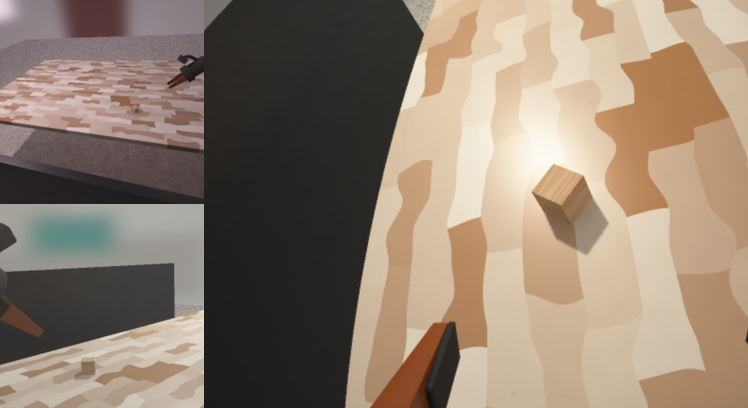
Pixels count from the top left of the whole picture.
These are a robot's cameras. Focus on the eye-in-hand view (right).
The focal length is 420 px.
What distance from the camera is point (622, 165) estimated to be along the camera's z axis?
0.312m

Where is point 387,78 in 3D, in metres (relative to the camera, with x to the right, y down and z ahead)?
(-0.246, -0.340, 1.090)

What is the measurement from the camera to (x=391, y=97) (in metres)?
1.088

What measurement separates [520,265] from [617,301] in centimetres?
8.0

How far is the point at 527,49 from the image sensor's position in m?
0.463

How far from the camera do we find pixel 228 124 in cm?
59.9

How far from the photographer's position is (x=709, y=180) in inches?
10.55

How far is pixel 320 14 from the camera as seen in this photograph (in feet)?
2.811

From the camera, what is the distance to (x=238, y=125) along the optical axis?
61.8 cm

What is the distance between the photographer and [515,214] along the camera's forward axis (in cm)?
33.4

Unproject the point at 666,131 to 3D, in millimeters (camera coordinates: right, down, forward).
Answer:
(153, -60, 310)

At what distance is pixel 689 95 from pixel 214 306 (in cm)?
63.9

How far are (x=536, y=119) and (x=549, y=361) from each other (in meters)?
0.225
